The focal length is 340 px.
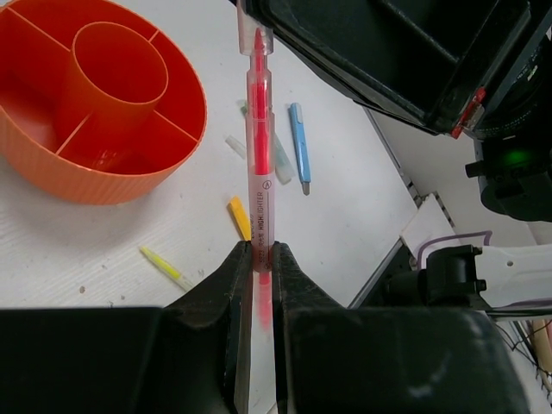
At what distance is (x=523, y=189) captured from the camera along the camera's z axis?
0.21 metres

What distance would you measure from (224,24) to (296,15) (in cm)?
44.7

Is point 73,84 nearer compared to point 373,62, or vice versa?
point 373,62

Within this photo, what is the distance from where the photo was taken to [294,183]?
47.5 cm

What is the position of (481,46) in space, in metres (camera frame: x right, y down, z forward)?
(0.074, -0.060, 0.122)

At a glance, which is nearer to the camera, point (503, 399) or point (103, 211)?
point (503, 399)

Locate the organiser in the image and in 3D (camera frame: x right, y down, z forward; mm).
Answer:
[87, 185], at (-135, -19, 236)

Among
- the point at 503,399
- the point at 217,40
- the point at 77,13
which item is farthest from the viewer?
the point at 217,40

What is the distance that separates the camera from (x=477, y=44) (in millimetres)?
122

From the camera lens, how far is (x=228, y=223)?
385 mm

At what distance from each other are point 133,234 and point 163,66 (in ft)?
0.51

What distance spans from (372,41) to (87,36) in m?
0.20

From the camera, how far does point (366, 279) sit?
0.51m

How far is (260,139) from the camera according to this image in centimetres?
12.0

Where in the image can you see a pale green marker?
(278,157)

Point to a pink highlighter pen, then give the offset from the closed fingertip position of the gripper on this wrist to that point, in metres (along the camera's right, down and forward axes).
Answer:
[260, 155], offset (-0.001, -0.037, -0.026)

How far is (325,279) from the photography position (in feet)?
1.50

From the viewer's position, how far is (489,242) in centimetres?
73.5

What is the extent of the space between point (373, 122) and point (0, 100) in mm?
588

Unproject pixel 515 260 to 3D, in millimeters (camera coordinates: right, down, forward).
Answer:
(270, 56, 381)

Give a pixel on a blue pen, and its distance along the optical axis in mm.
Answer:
(299, 147), 492 mm
